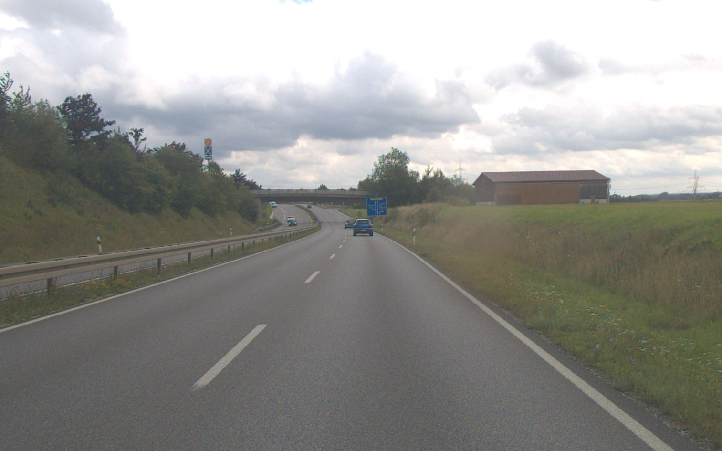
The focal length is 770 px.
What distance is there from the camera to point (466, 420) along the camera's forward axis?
6001 mm

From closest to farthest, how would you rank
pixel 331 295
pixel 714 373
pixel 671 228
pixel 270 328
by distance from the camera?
pixel 714 373 < pixel 270 328 < pixel 331 295 < pixel 671 228

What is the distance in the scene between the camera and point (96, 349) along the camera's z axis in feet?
31.0

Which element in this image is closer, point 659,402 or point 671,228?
point 659,402

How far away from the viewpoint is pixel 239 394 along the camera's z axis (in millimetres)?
6808

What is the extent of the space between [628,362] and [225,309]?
7.29 meters

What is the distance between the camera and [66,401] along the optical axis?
6.79 meters

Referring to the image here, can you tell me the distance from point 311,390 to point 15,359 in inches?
154

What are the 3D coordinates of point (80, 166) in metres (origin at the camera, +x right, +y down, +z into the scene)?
(-26.36, -5.27, 73.56)

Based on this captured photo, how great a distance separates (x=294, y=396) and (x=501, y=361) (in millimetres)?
2689

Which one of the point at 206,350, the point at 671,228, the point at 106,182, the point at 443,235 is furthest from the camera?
the point at 106,182

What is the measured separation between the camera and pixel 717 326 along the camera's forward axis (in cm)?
1167

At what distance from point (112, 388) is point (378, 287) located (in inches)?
425

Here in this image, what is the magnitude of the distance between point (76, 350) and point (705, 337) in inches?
334

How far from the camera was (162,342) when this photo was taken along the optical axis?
9.94 m

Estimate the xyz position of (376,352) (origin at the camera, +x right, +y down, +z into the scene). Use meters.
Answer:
(0.18, 1.40, 8.96)

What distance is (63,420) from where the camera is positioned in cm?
609

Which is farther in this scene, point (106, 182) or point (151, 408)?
point (106, 182)

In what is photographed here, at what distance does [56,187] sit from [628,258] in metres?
51.9

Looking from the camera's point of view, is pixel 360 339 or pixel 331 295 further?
pixel 331 295

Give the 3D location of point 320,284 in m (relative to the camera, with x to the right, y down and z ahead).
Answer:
(-0.96, 1.34, 18.42)

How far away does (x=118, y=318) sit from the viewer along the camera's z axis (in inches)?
492

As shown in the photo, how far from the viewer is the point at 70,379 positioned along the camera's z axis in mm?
7535
